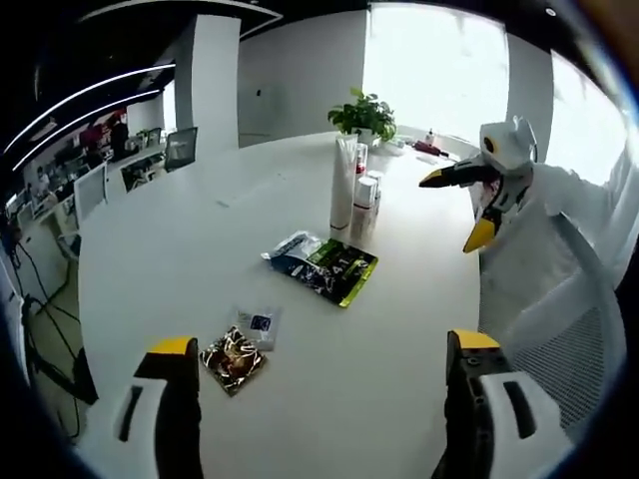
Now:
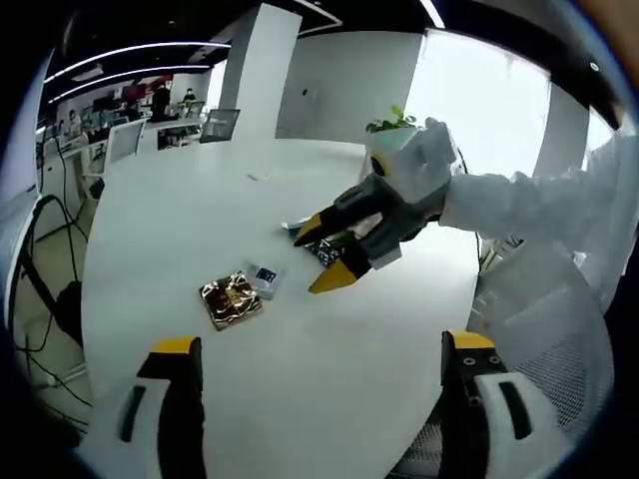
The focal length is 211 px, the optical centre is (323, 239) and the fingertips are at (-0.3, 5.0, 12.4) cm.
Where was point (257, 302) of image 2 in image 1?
[260, 358]
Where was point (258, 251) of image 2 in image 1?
[245, 294]
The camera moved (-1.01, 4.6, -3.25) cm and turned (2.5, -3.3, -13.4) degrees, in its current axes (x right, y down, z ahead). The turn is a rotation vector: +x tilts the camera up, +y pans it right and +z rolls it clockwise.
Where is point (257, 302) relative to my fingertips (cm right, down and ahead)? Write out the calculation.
Match in image 1: (260, 358)
Lens distortion: too large to triangulate
Estimated depth ≈ 23.0 cm
Right of the camera ≈ -7.7 cm
Down from the camera ≈ 7.4 cm
Offset = (right, down, depth) - fingertips = (-7.7, 7.4, 23.0) - (-0.3, 5.0, 12.4) = (-7.4, 2.4, 10.6) cm
Between the fingers? no
